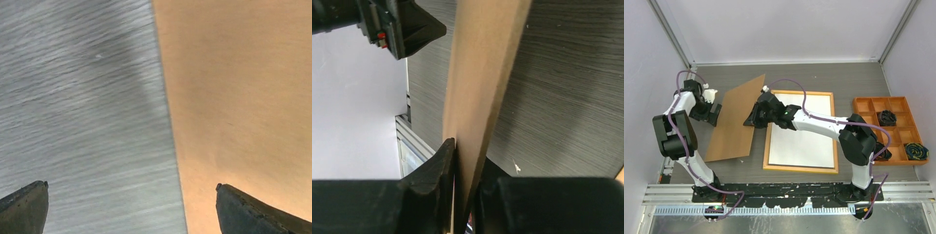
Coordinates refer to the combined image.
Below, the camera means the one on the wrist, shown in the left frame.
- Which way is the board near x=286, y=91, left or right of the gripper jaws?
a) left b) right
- b)
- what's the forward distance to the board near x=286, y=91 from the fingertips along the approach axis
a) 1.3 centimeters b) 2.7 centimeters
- b)
